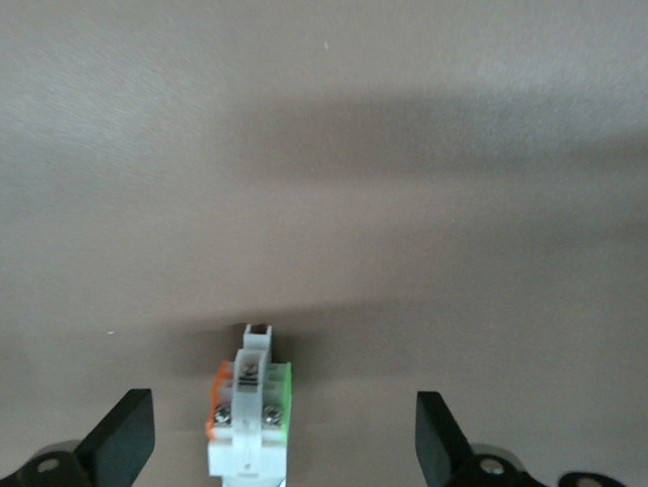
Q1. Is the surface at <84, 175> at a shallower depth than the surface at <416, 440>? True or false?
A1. false

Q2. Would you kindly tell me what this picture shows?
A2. A small pale component with orange and green sides and visible screws sits on a plain surface between two black gripper fingers.

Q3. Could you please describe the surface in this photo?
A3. It is a plain, smooth, greyish-brown surface with soft shadows and a slight sheen.

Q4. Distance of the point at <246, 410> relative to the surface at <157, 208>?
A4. 9 centimetres

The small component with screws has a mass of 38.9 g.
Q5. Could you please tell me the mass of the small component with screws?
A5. 38.9 g

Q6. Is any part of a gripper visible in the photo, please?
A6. Yes, it is.

